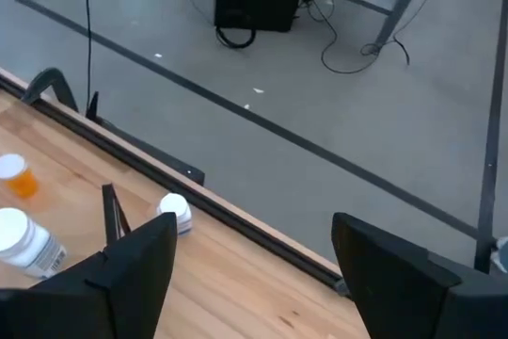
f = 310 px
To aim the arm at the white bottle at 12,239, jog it nineteen centimetres to the left and eight centimetres down.
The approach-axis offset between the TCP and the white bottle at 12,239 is eleven centimetres.
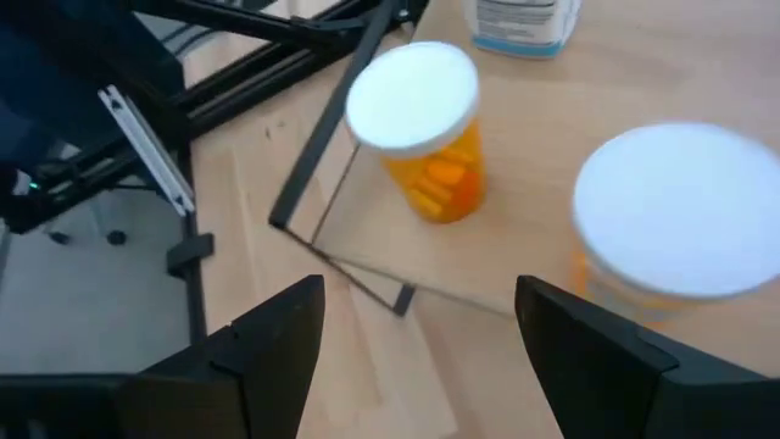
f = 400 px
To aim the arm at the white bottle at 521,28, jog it five centimetres to the right and eight centimetres up.
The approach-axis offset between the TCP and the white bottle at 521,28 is twelve centimetres.
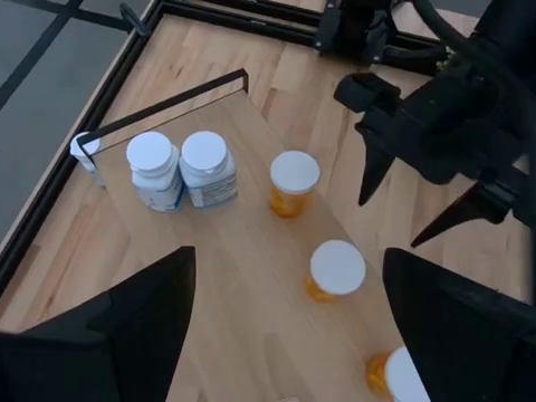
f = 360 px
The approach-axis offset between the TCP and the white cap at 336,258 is seventeen centimetres.
